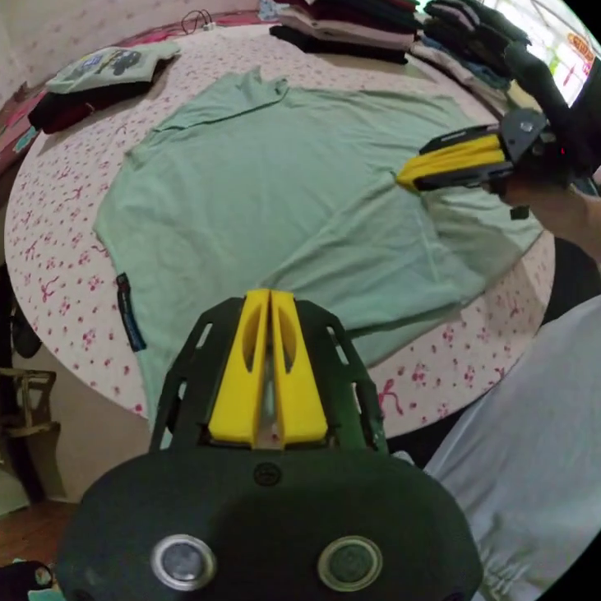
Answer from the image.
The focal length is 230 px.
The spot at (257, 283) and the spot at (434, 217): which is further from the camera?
the spot at (434, 217)
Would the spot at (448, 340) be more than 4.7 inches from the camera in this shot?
yes
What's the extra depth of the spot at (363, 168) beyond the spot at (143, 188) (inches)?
approximately 1.9 inches
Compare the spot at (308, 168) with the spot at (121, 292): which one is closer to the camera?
the spot at (121, 292)
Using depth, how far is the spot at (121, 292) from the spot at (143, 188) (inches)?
approximately 5.4 inches
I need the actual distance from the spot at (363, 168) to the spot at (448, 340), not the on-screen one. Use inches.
approximately 9.0 inches
